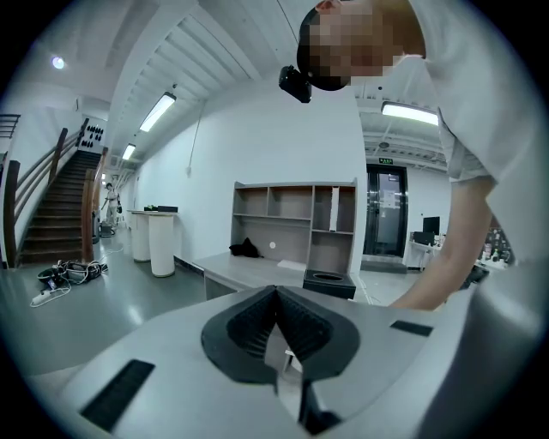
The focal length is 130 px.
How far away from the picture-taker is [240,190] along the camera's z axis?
3.515 ft

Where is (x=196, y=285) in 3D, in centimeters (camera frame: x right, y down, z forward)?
(-84.9, 71.2, 122.5)

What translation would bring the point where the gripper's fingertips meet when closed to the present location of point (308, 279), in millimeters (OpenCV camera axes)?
(128, 178, 362)

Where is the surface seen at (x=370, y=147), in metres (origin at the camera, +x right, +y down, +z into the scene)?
(2.177, -1.653, 2.285)

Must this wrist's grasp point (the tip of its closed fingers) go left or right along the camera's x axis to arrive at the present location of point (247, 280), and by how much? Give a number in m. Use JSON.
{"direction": "left", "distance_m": 0.143}

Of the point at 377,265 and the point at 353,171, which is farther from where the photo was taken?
the point at 377,265

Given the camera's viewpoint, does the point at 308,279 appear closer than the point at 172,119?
Yes

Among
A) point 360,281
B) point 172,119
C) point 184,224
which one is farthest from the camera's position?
point 172,119

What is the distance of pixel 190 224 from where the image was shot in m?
1.508

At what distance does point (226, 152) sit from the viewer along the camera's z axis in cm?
125.9

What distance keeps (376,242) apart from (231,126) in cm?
395.1

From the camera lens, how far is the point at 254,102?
1125 millimetres

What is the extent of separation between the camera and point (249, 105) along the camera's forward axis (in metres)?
1.151

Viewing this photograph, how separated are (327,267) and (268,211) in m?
0.577

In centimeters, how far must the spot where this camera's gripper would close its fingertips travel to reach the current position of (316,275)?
48.4

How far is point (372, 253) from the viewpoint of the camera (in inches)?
114.63

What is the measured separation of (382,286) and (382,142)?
2.711 m

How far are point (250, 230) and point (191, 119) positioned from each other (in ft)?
7.243

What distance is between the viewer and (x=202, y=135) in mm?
1456

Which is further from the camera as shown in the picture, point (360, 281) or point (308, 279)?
point (360, 281)

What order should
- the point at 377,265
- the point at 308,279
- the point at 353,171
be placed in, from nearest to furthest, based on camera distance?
the point at 308,279 → the point at 353,171 → the point at 377,265

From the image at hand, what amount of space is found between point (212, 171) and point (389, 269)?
13.592 feet

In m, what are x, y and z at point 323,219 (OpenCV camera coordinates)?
(0.348, -0.013, 0.861)

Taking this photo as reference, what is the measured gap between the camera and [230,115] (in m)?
1.261

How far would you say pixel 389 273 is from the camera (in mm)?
2282

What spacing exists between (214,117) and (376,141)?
2871 millimetres

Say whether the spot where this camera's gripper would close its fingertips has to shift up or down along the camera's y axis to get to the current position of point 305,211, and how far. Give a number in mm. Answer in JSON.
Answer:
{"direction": "up", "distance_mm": 123}
